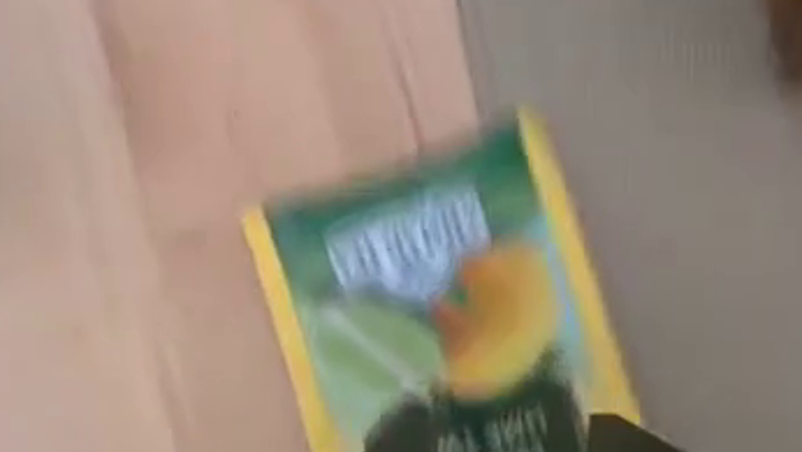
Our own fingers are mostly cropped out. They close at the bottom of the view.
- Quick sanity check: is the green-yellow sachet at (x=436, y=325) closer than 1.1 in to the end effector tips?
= nope
